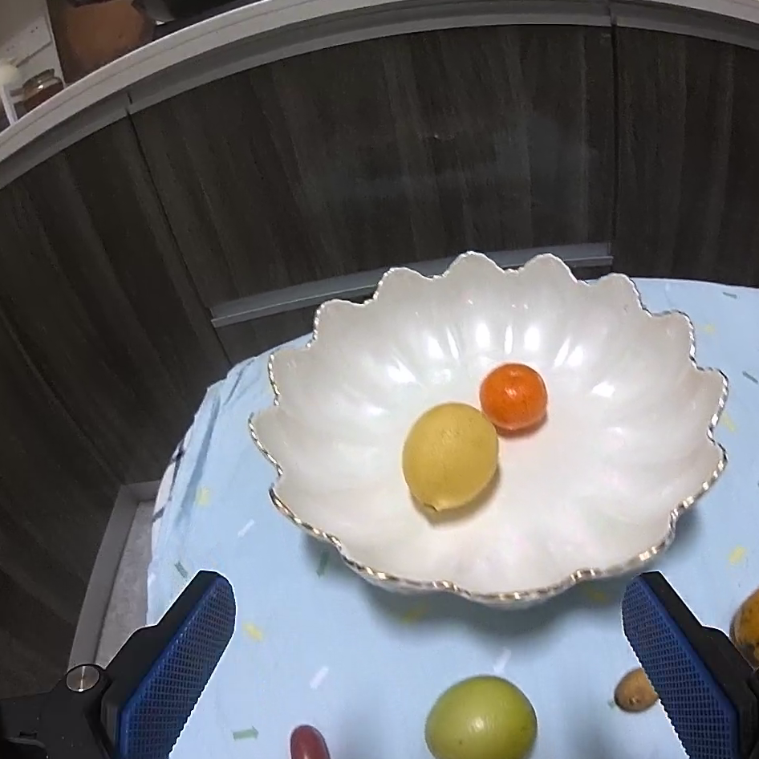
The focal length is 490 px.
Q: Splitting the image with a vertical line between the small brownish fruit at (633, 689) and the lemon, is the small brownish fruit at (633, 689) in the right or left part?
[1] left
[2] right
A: 2
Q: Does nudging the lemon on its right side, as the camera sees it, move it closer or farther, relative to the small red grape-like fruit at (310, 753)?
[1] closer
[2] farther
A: 1
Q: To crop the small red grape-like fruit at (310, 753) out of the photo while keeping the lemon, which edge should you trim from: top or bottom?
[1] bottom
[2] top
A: 1
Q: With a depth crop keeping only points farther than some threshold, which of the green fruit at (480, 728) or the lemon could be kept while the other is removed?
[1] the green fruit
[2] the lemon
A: 2
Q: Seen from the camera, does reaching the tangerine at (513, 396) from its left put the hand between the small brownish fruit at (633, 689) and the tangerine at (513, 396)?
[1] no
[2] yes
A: 1
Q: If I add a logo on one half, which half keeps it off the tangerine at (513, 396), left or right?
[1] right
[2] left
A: 2
